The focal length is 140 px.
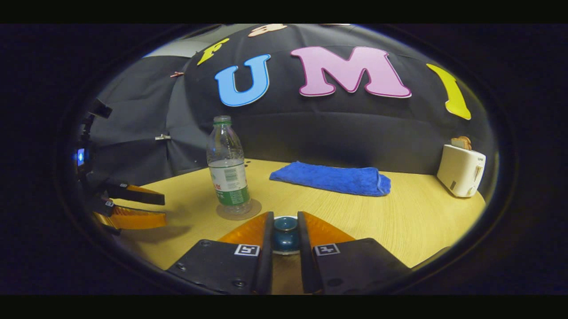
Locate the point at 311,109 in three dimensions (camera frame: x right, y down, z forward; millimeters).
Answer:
(95, -238, 410)

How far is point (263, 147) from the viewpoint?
615 millimetres

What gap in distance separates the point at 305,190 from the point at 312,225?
9.05 inches

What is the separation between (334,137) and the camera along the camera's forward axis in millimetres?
429

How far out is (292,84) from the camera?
0.383 meters

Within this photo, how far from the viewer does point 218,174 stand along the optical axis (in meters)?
0.194

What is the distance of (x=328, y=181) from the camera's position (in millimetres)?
356

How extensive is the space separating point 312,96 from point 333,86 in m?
0.090

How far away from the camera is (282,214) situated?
24.6 cm

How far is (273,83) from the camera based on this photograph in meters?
0.406

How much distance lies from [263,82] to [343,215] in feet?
1.867

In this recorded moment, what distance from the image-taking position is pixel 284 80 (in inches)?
15.10

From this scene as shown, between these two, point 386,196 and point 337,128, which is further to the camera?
point 337,128

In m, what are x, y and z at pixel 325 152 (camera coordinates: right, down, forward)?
(0.152, -0.074, 0.481)

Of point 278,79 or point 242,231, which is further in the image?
point 278,79

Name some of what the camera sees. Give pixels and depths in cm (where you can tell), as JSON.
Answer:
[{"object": "white toaster", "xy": [460, 170]}, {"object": "blue towel", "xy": [330, 178], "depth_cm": 37.5}, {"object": "teacup lid", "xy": [285, 235], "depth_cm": 11.2}]

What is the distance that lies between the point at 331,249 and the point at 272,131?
0.539 metres

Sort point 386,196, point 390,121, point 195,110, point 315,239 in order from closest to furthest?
1. point 315,239
2. point 386,196
3. point 390,121
4. point 195,110
